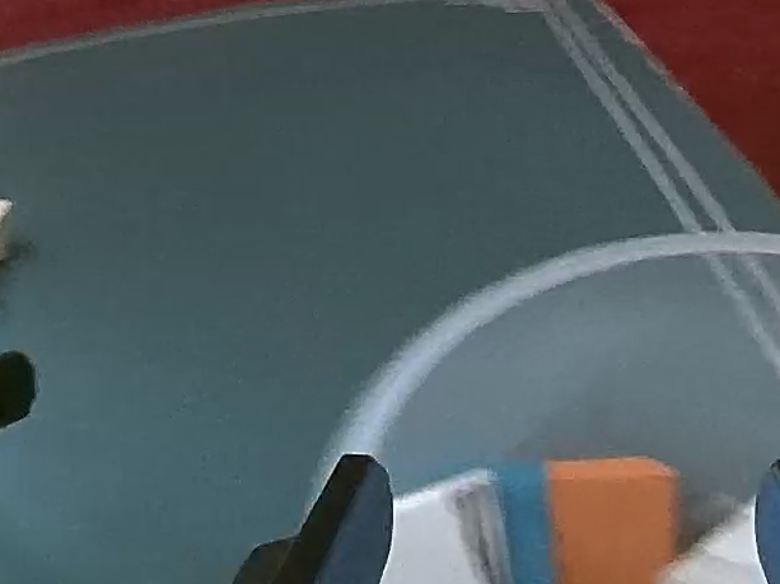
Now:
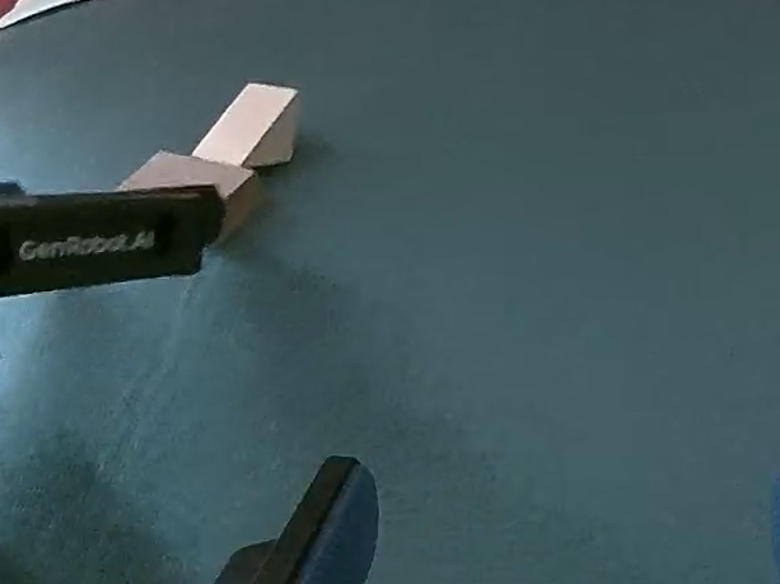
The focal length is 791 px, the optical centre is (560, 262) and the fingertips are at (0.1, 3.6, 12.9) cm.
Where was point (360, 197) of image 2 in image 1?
[56, 288]
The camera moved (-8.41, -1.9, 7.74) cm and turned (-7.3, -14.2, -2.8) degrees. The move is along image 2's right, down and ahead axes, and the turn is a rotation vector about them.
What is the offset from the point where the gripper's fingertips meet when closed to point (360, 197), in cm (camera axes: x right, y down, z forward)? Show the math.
In image 1: (56, 288)
Lens distortion: too large to triangulate
Depth by eye ≈ 28.3 cm
Right of the camera ≈ -7.3 cm
Down from the camera ≈ -2.4 cm
From the fingertips = (right, down, depth) - fingertips = (-7.3, -2.4, 28.3) - (0.1, 3.6, 12.9) = (-7.4, -6.0, 15.4) cm
Between the fingers? no
